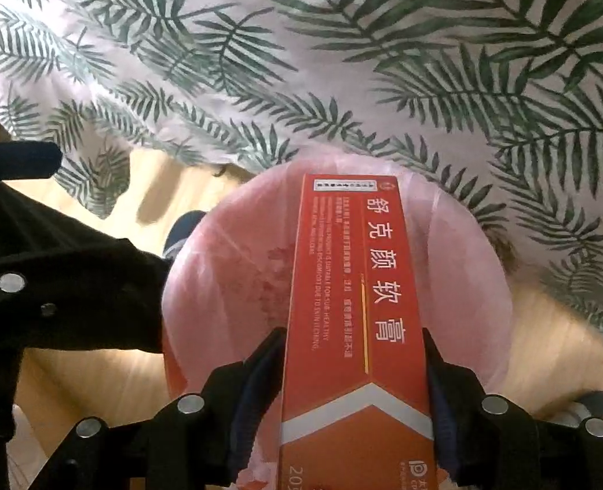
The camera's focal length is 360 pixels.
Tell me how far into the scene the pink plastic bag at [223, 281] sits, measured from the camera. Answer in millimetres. 345 millimetres
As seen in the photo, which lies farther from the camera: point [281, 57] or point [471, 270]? point [471, 270]
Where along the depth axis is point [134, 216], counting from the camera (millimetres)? 699 millimetres
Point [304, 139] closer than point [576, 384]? yes
